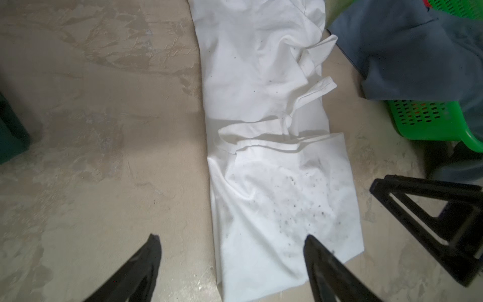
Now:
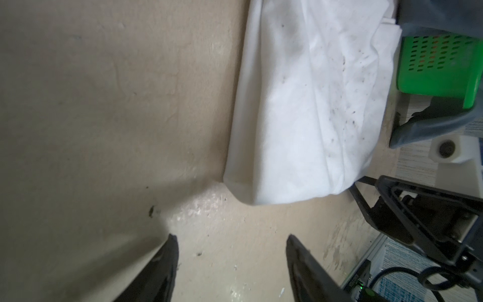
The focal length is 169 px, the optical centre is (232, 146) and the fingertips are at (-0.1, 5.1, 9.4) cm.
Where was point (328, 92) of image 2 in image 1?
[274, 215]
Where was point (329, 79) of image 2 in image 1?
[274, 206]
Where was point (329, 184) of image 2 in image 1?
[292, 278]
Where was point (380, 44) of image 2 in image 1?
[323, 153]
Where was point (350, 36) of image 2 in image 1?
[286, 168]
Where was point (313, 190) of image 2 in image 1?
[272, 288]
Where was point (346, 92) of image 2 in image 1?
[305, 195]
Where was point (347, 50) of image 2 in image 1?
[290, 173]
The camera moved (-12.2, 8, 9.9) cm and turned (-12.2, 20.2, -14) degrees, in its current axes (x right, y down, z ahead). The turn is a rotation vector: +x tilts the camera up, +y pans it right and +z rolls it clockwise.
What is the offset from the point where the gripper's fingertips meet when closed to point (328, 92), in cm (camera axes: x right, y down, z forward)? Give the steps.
In image 1: (274, 215)
Lens distortion: small
With the camera's turn undone = (274, 215) rotated by (12.2, -20.2, 14) degrees = (201, 176)
Shift in x = 201 - 328 = -127 px
Pixels from centre = 201 - 232 = -31 px
Depth = (focal length * move right - pixels from centre * move ahead) / shift = (169 * (-12.2) - (-31) * 9.9) / (-127) = (-2061.8 - (-306.9)) / (-127) = -1754.9 / (-127) = 13.8 cm
Right of the camera ≈ 7.9 cm
Down from the camera ≈ -4.1 cm
Offset = (right, down, depth) - fingertips = (7.9, -4.1, 13.8) - (-0.1, 5.1, 9.4) = (8.0, -9.2, 4.4) cm
Would closing now pinch that exact spot? no
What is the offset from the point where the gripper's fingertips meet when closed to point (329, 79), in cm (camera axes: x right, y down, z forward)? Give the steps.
In image 1: (274, 206)
Lens distortion: small
With the camera's turn undone = (274, 206) rotated by (12.2, -20.2, 14) degrees = (203, 168)
Shift in x = 203 - 329 = -126 px
Pixels from centre = 203 - 232 = -29 px
Depth = (focal length * move right - pixels from centre * move ahead) / shift = (169 * (-12.2) - (-29) * 9.9) / (-126) = (-2061.8 - (-287.1)) / (-126) = -1774.7 / (-126) = 14.1 cm
Right of the camera ≈ 8.2 cm
Down from the camera ≈ -5.2 cm
Offset = (right, down, depth) - fingertips = (8.2, -5.2, 14.1) - (-0.1, 5.1, 9.4) = (8.3, -10.3, 4.7) cm
Would closing now pinch that exact spot? no
